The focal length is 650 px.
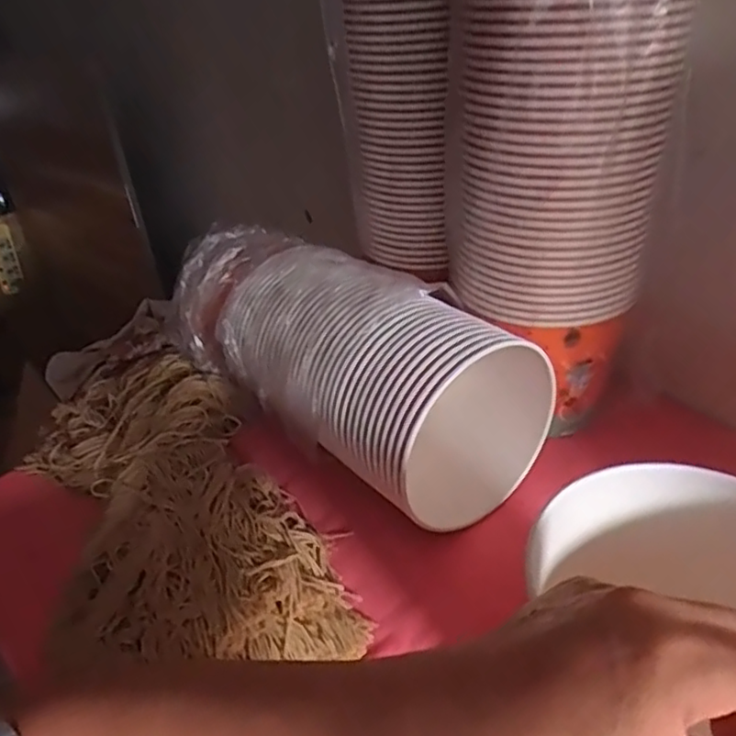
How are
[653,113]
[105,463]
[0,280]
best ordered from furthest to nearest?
[0,280]
[105,463]
[653,113]

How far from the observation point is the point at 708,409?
62.5 cm

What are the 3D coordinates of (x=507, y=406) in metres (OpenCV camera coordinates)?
(0.119, 0.032, 0.551)

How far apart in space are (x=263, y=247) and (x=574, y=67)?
1.154ft

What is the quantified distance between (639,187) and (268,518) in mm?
386

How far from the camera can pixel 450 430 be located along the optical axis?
55.8 cm

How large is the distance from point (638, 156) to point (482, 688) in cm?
39.0

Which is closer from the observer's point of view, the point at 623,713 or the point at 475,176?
the point at 623,713

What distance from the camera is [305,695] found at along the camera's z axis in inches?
11.50

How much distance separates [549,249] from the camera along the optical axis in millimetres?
505

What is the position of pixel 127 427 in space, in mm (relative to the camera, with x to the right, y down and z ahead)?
(-225, 55, 606)

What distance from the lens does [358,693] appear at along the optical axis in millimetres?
282

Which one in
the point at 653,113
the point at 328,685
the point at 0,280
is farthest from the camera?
the point at 0,280

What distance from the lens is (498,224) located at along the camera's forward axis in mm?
525

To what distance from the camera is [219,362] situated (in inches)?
26.71

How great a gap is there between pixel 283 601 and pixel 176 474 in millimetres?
150

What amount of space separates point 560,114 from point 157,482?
423 millimetres

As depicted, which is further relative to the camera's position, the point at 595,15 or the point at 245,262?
the point at 245,262

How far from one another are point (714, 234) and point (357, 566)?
16.56 inches

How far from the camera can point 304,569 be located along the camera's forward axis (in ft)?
1.612

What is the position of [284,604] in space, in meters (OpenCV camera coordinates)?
(-0.058, 0.166, 0.456)

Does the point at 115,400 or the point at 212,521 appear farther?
the point at 115,400

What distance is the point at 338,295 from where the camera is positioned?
0.566 metres
